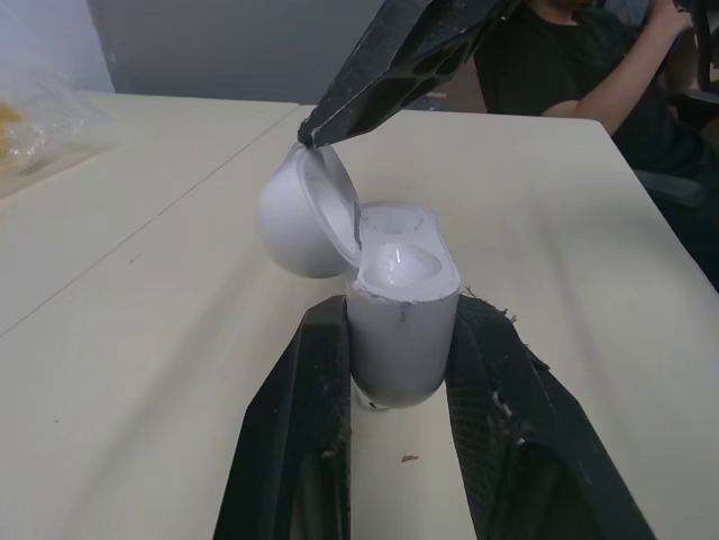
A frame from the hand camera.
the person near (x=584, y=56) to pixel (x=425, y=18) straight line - 41.1 inches.
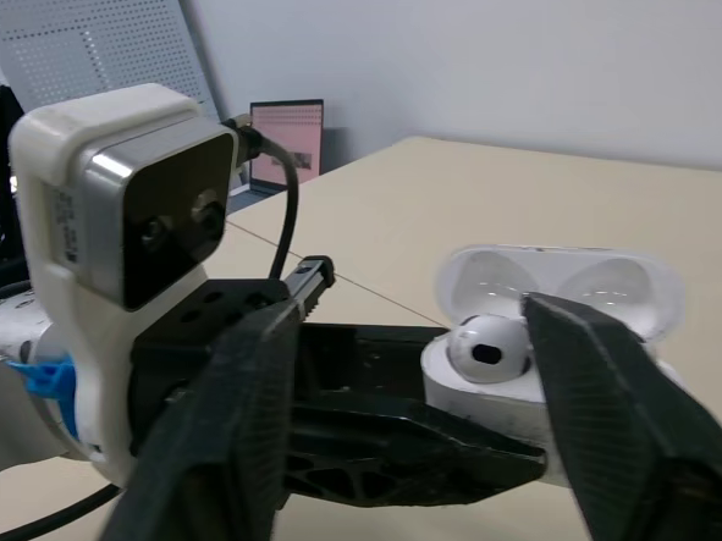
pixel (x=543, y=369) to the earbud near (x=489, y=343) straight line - 0.5 inches.
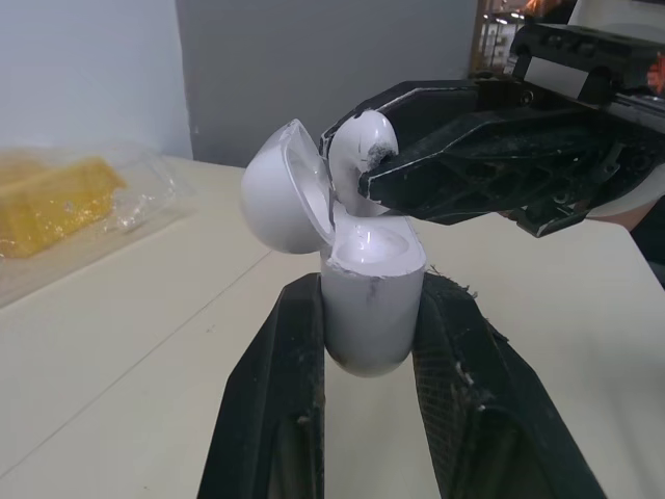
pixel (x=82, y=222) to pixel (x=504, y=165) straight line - 19.1 inches.
